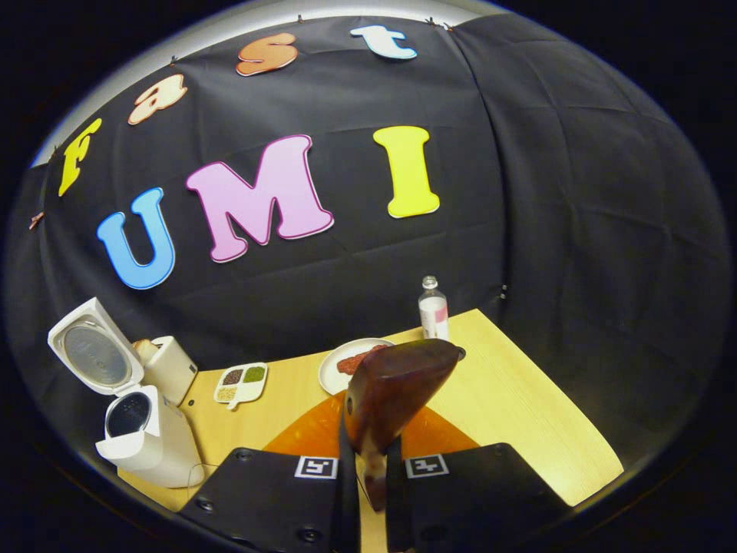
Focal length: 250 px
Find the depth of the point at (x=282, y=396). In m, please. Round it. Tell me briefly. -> It's about 0.49 m away.
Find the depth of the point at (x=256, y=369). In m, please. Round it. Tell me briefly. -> It's about 0.58 m away.
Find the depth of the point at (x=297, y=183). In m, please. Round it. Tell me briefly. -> It's about 0.58 m away.
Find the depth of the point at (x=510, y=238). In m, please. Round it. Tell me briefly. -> It's about 0.77 m away.
